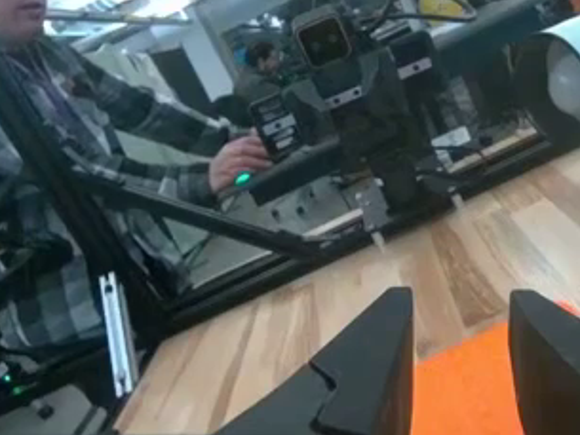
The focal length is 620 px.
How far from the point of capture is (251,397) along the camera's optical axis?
56.0cm

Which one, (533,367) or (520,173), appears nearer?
(533,367)

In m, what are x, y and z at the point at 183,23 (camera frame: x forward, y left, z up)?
(4.240, 0.676, 1.274)

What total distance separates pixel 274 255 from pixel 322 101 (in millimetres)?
322

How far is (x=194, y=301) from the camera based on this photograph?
84.2 centimetres

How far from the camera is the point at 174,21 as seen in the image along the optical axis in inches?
167.03

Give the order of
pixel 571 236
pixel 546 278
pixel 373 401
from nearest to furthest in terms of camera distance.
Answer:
1. pixel 373 401
2. pixel 546 278
3. pixel 571 236

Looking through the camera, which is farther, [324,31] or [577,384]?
[324,31]

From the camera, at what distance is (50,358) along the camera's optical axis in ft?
2.943

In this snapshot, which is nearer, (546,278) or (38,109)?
(546,278)

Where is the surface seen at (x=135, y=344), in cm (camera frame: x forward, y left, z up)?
(81.2, 18.4, -15.6)

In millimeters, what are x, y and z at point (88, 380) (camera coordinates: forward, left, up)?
(825, 242, -201)

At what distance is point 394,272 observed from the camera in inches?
25.45

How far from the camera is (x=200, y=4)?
13.774ft

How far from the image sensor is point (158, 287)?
855 mm

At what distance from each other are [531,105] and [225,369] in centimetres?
39.7

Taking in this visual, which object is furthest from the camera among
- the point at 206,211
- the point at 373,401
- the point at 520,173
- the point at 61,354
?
the point at 61,354

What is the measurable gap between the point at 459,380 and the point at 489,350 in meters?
0.026

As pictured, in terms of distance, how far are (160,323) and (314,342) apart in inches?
11.63

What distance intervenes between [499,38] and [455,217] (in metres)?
0.604

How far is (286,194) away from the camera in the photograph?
4.193 feet

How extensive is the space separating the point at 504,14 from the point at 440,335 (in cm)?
86.5

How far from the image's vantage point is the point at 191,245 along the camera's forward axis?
891 mm
